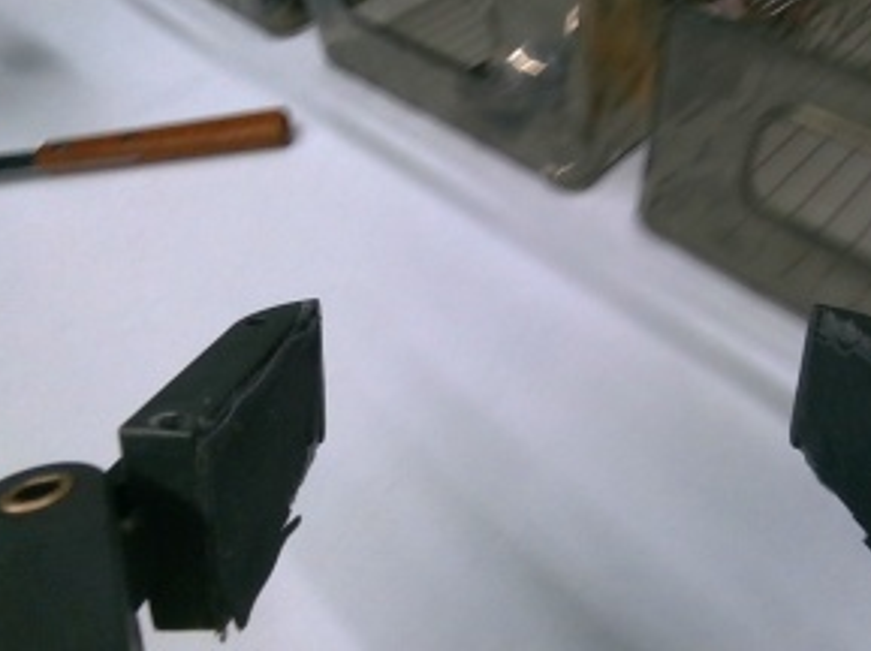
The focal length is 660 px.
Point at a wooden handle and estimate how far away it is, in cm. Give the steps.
Pixel: (257, 131)
Opposite edges: (34, 162), (287, 125)
Span in the image = sqrt((287 - 34)^2 + (162 - 125)^2) = 256 px
Real span: about 9.9 cm
Depth = focal length * real span / span in the image = 660 * 9.9 / 256 = 25.5 cm
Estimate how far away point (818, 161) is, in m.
0.226
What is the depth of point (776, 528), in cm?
15.1
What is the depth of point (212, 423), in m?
0.064
